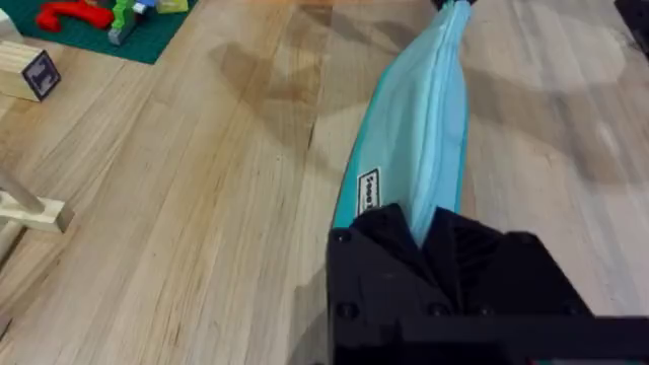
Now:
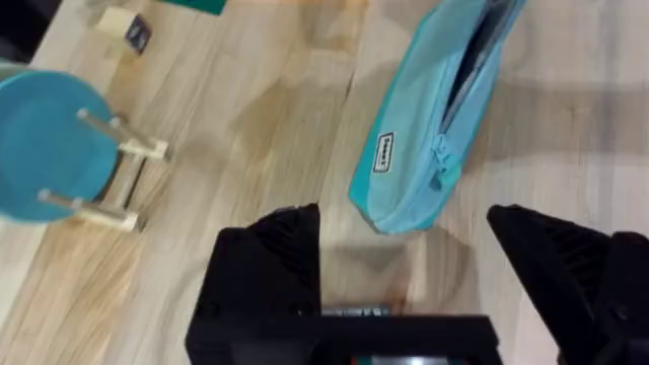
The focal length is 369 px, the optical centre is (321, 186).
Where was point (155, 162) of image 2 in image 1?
[41, 233]
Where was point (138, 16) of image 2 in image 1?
[44, 54]
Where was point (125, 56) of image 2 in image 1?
[17, 102]
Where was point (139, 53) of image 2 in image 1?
[39, 99]
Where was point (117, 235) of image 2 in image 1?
out of view
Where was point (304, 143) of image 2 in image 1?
[261, 198]
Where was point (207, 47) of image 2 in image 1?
[134, 94]
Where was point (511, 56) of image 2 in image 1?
[474, 107]
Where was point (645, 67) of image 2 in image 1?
[596, 118]
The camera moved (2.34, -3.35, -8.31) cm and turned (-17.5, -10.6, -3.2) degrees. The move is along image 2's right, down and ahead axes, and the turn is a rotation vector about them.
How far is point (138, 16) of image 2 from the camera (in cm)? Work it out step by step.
In image 1: (44, 54)
Lens distortion: small
Without the rotation = (44, 54) rotated by (17.5, 10.6, 3.2) degrees = (114, -82)
Shift in y = -82 - 16 = -98 px
Pixels from centre = -82 - 186 = -268 px
Depth = (focal length × move down - pixels from centre × move ahead) / shift = (369 × (-3.35) - (-268) × (-8.31)) / (-98) = (-1236.15 - 2227.08) / (-98) = -3463.23 / (-98) = 35.3 cm
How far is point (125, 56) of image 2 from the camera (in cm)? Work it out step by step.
In image 1: (17, 102)
Lens distortion: small
Without the rotation = (17, 102) rotated by (17.5, 10.6, 3.2) degrees = (97, -25)
Shift in y = -25 - 56 = -81 px
Pixels from centre = -25 - 186 = -211 px
Depth = (focal length × move down - pixels from centre × move ahead) / shift = (369 × (-3.35) - (-211) × (-8.31)) / (-81) = (-1236.15 - 1753.41) / (-81) = -2989.56 / (-81) = 36.9 cm
